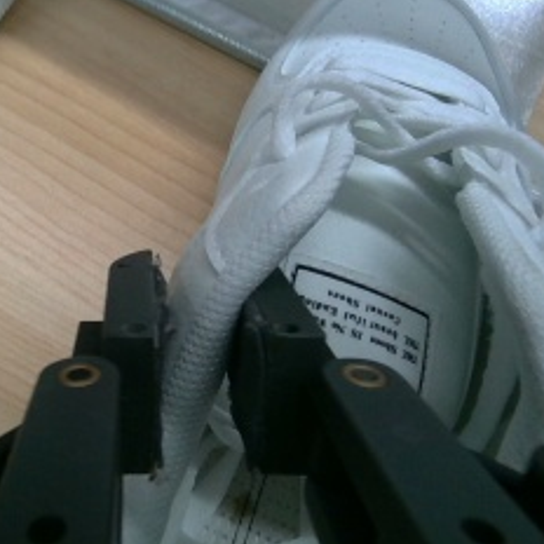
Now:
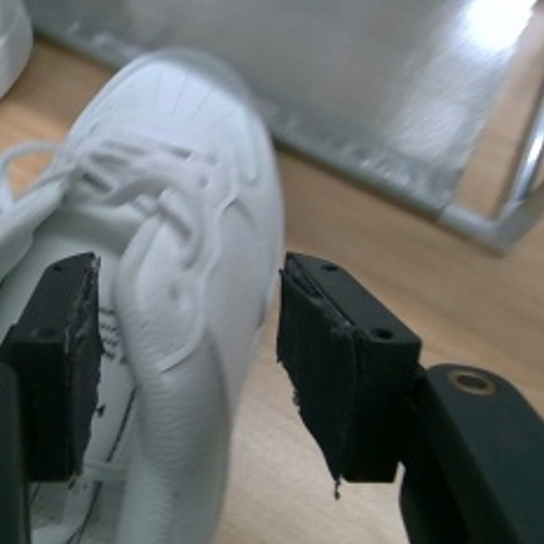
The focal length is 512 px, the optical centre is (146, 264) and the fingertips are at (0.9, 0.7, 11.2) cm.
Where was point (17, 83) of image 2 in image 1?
[10, 11]
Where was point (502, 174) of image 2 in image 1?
out of view
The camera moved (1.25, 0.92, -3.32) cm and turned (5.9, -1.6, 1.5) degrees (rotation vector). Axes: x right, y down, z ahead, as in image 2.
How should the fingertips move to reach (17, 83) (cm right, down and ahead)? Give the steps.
Match in image 1: (10, 11)
Lens distortion: small
Corrected for the turn = (10, 11) rotated by (-5.9, 1.6, -1.5) degrees = (25, 78)
Shift in x = 25 - 17 = 8 px, too small to triangulate
Depth by eye ≈ 30.5 cm
Right of the camera = (x - centre x) × depth / focal length = (17 - 146) × 30.5 / 512 = -7.7 cm
Down from the camera = (y - centre y) × depth / focal length = (83 - 264) × 30.5 / 512 = -10.8 cm
From the fingertips = (right, down, depth) - fingertips = (-7.7, -10.8, 30.5) - (0.9, 0.7, 11.2) = (-8.6, -11.5, 19.3) cm
If I closed now, would that point be between the fingertips? no
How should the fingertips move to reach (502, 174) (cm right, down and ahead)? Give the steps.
Match in image 1: out of view, so can't triangulate
Depth by eye ≈ 27.6 cm
Right of the camera ≈ 19.4 cm
Down from the camera ≈ -4.9 cm
From the fingertips = (right, down, depth) - fingertips = (19.4, -4.9, 27.6) - (0.9, 0.7, 11.2) = (18.5, -5.6, 16.4) cm
If I closed now, would that point be between the fingertips? no
